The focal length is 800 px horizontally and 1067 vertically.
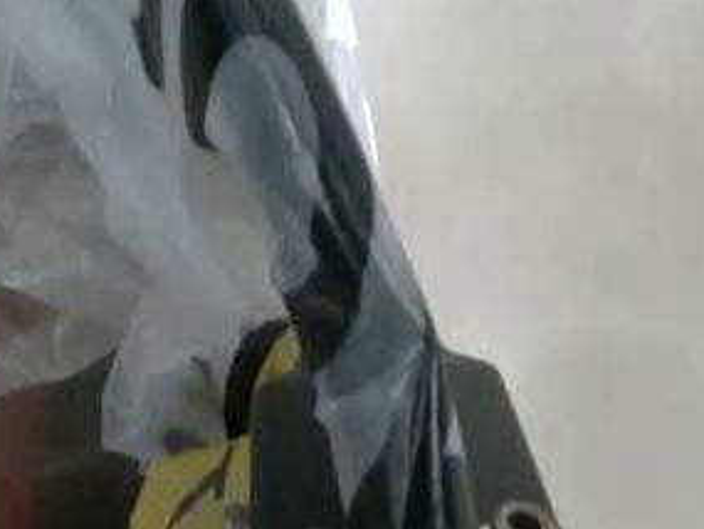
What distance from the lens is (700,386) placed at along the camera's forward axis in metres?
0.488

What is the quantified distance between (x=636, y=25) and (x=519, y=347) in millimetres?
185

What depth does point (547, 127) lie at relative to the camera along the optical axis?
1.717ft

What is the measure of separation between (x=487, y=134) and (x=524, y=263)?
0.070 metres

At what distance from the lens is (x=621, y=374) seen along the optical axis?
52.6 centimetres

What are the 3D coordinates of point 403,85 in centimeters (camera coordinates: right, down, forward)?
(3.7, -9.7, 60.2)

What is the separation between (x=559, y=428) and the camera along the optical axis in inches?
22.48

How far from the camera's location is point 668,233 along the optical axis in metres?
0.481

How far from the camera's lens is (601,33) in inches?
19.03

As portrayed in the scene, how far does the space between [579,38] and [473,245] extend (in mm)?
140

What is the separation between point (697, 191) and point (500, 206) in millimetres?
134

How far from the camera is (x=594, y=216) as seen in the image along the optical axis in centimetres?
51.3

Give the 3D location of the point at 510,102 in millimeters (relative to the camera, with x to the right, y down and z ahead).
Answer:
(101, -78, 540)

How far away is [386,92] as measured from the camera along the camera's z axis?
61.6 cm

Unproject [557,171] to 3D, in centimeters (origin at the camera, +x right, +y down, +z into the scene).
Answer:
(12.8, -4.3, 52.5)

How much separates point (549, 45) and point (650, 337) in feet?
0.481

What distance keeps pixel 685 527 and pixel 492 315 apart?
163mm

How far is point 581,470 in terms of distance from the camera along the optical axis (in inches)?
22.27
